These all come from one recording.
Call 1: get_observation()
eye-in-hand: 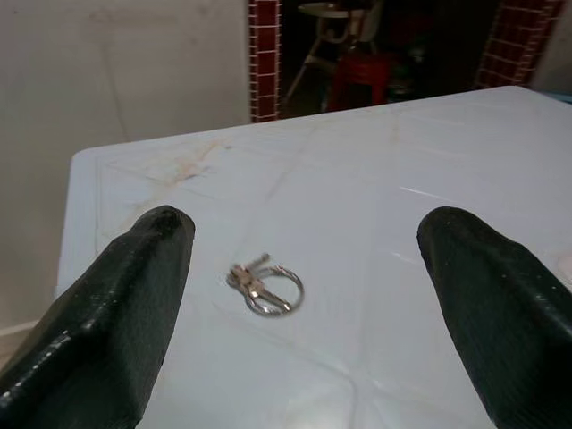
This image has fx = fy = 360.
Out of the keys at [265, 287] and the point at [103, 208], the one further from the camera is the point at [103, 208].
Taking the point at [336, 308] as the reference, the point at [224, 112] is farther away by 0.657 metres.
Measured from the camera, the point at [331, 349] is 0.219 metres away.
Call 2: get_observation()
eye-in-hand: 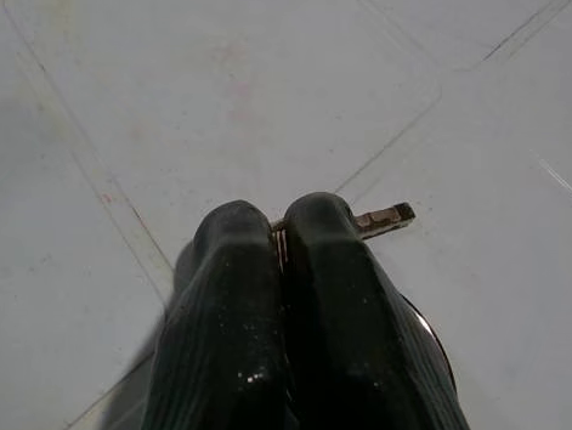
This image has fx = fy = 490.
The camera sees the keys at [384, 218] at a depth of 0.119 metres.
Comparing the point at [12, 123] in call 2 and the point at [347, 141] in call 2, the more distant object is the point at [347, 141] in call 2.
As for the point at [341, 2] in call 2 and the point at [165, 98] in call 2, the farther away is the point at [341, 2] in call 2.
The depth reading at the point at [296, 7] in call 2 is 0.150 metres.
